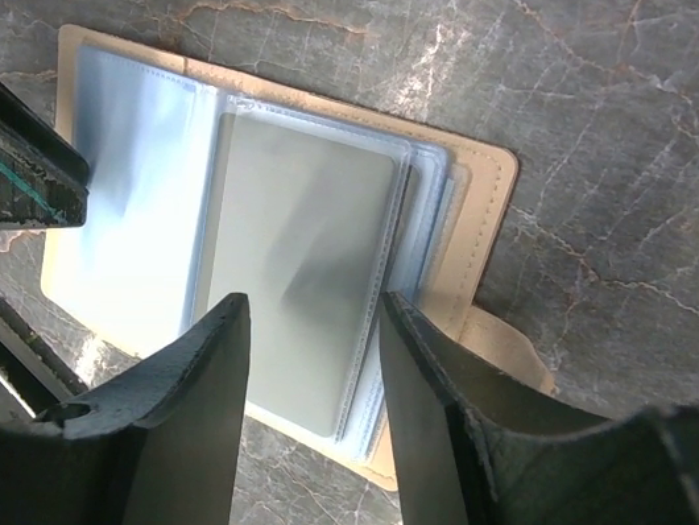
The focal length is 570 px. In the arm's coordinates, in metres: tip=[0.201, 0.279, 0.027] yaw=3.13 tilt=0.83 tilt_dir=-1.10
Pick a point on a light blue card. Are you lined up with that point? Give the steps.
Light blue card: at (139, 223)
Going straight down, the gripper lands at: (337, 291)
Gap right in the image ≈ -0.074 m
Gap up in the image ≈ 0.015 m
Image right, in the arm's axes = (cos(yaw), sin(yaw)) = (cos(3.13), sin(3.13)) = (-1.000, 0.012)
Image up, in the arm's axes = (-sin(yaw), cos(yaw)) = (-0.012, -1.000)
Move = gap right * image right + gap up * image up = -0.074 * (-1.000, 0.012) + 0.015 * (-0.012, -1.000) = (0.074, -0.016) m
Target = tip + move = (0.201, 0.279) + (0.074, -0.016) = (0.275, 0.263) m
Distance to move = sqrt(0.074^2 + (-0.016)^2) = 0.076 m
Lined up (within 0.02 m)? 0.076 >= 0.02, so no
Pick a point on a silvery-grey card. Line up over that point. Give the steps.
Silvery-grey card: at (303, 263)
Going straight down, the gripper lands at: (337, 291)
Gap right in the image ≈ -0.010 m
Gap up in the image ≈ 0.007 m
Image right, in the arm's axes = (cos(yaw), sin(yaw)) = (cos(3.13), sin(3.13)) = (-1.000, 0.012)
Image up, in the arm's axes = (-sin(yaw), cos(yaw)) = (-0.012, -1.000)
Move = gap right * image right + gap up * image up = -0.010 * (-1.000, 0.012) + 0.007 * (-0.012, -1.000) = (0.010, -0.007) m
Target = tip + move = (0.201, 0.279) + (0.010, -0.007) = (0.211, 0.272) m
Distance to move = sqrt(0.010^2 + (-0.007)^2) = 0.012 m
Lined up before moving (within 0.02 m)? 0.012 < 0.02, so yes
